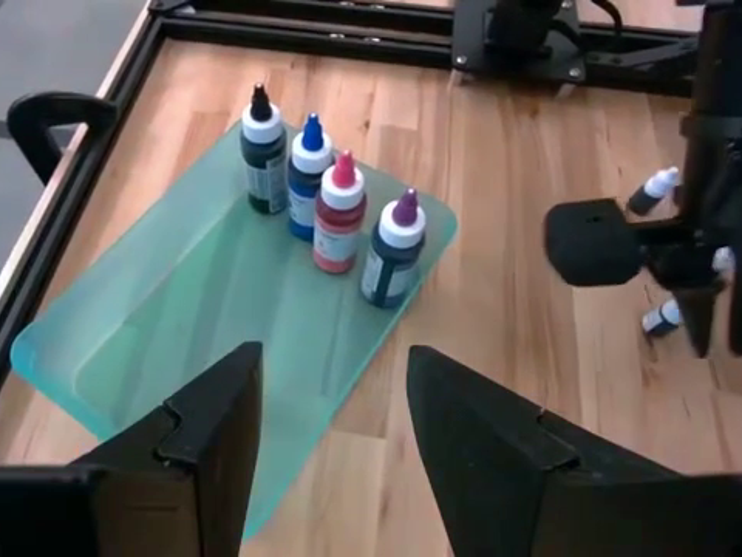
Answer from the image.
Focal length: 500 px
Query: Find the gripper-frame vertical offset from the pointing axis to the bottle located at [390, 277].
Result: Down 5.8 cm.
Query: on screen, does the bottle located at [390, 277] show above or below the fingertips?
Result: Above.
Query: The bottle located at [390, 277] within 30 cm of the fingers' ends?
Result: Yes.
